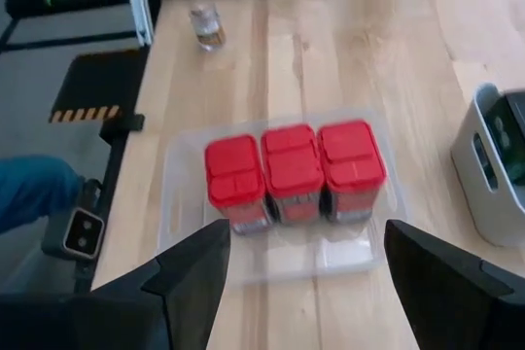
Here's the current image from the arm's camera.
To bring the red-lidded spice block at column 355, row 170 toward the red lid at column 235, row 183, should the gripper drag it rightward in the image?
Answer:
No.
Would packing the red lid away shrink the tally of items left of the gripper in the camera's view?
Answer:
Yes.
